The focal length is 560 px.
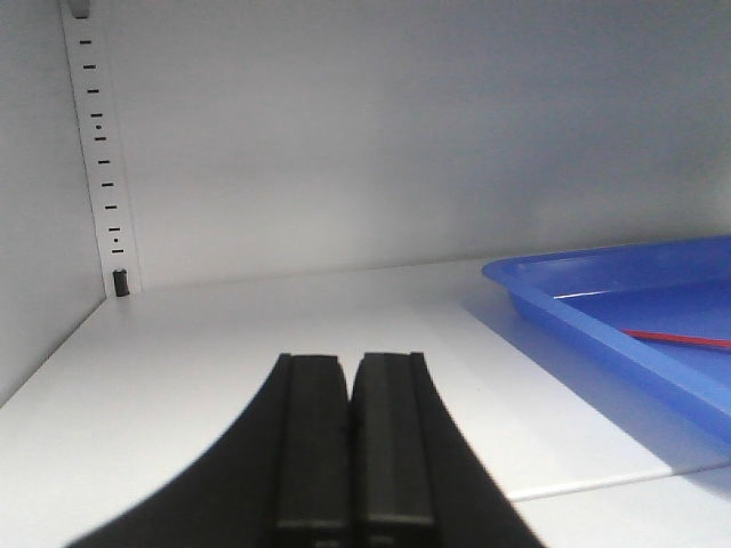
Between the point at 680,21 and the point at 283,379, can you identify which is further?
the point at 680,21

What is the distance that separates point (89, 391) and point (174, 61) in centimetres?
29.5

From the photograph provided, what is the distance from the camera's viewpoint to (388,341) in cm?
36.5

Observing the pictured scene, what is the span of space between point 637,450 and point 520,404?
0.055 metres

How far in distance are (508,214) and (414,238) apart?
3.97 inches

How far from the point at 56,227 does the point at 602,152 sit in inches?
19.82

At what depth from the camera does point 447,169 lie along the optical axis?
551mm

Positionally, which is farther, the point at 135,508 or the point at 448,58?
the point at 448,58

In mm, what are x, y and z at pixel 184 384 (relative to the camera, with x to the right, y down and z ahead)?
(-95, 77, 322)

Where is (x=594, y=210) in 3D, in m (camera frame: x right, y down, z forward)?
(0.252, -0.039, 0.587)

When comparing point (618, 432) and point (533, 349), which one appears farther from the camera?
point (533, 349)

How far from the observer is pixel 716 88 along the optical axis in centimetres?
58.3

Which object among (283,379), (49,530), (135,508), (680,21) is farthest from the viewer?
(680,21)

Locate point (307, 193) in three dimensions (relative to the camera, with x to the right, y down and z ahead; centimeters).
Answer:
(-4.1, -5.2, 53.3)

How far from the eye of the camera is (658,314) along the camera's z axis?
1.227 feet

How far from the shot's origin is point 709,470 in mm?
214

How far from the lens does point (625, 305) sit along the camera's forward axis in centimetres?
39.5

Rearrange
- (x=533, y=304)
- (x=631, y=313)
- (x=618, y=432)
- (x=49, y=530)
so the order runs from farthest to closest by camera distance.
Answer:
(x=631, y=313), (x=533, y=304), (x=618, y=432), (x=49, y=530)

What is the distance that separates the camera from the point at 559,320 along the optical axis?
11.76 inches

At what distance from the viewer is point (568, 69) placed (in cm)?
55.0

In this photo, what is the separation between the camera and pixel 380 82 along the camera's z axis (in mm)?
522

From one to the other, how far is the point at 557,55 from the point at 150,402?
474 mm

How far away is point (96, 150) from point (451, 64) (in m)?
0.329
